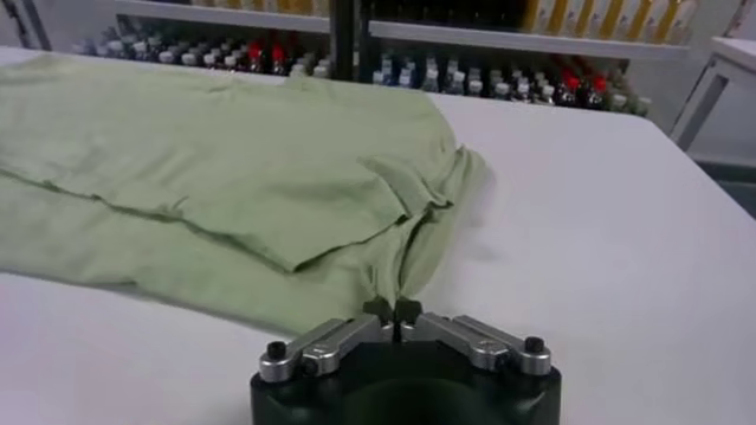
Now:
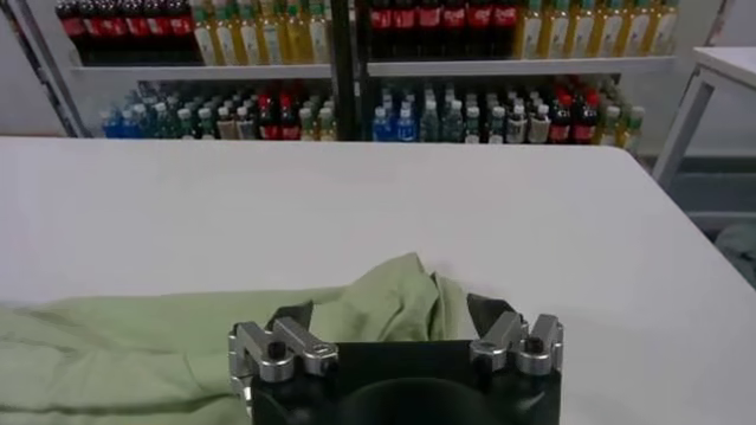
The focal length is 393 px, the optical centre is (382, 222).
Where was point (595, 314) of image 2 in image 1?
[624, 283]
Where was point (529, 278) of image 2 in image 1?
[547, 239]
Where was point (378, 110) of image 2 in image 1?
[376, 74]
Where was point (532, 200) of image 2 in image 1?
[549, 160]
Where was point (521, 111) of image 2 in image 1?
[525, 90]
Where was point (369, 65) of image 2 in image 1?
[371, 23]
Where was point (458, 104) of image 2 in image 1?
[460, 76]
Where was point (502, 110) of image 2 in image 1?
[505, 87]
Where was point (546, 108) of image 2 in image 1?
[550, 89]
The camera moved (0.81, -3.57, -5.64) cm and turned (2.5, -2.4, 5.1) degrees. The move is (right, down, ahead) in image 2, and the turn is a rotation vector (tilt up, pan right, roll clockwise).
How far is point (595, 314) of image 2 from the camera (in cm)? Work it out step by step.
In image 1: (624, 283)
Lens distortion: small
Corrected for the turn = (624, 283) rotated by (-2.5, 2.4, -5.1) degrees = (654, 279)
Shift in x = 654 - 595 = 59 px
Pixels from centre = 654 - 382 = 272 px
Depth = (focal length * move right - pixels from centre * move ahead) / shift = (393 * 0.81 - 272 * (-5.64)) / 59 = (318.33 - (-1534.08)) / 59 = 1852.41 / 59 = 31.4 cm
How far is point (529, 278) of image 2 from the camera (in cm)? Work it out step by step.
In image 1: (547, 239)
Lens distortion: small
Corrected for the turn = (547, 239) rotated by (-2.5, 2.4, -5.1) degrees = (569, 241)
Shift in x = 569 - 529 = 40 px
Pixels from centre = 569 - 382 = 187 px
Depth = (focal length * move right - pixels from centre * move ahead) / shift = (393 * 0.81 - 187 * (-5.64)) / 40 = (318.33 - (-1054.68)) / 40 = 1373.01 / 40 = 34.3 cm
